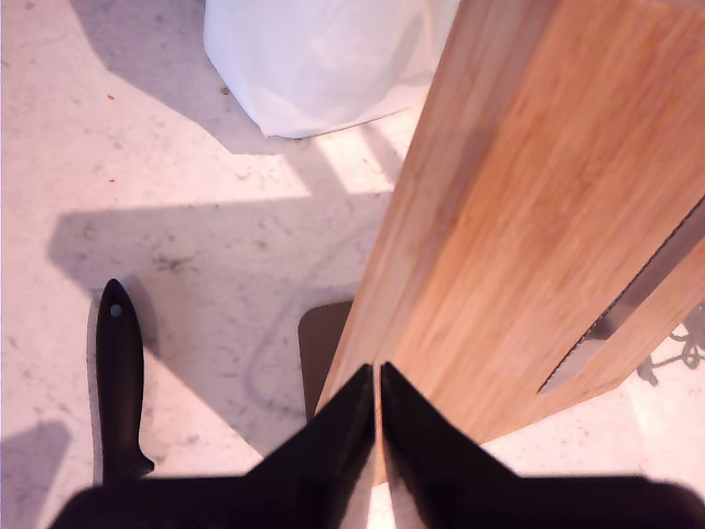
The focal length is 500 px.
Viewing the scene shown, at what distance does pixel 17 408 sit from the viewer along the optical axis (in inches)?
10.02

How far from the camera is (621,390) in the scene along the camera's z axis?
0.424 metres

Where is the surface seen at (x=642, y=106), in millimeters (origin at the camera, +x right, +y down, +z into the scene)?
(85, -51, 153)

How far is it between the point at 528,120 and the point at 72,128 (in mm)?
320

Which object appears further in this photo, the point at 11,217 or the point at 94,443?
the point at 11,217

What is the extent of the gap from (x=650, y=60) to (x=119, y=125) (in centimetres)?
33.2

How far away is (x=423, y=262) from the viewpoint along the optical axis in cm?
16.1

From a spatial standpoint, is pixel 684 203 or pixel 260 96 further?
pixel 260 96

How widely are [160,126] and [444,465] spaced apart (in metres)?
0.354

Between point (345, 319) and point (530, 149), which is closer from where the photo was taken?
point (530, 149)

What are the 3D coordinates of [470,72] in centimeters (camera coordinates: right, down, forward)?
(2.8, -5.3, 13.2)

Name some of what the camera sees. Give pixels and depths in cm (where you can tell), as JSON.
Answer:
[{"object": "serrated blade", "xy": [627, 309]}, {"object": "block", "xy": [529, 219], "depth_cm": 16.6}, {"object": "black handle", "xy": [119, 375], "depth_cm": 27.3}]

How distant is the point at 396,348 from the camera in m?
0.183

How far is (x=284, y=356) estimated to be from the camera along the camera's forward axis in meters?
0.322

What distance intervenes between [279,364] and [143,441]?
0.087m

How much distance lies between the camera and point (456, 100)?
0.138 m

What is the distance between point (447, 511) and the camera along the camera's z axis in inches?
2.48

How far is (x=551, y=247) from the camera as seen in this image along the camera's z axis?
188 mm
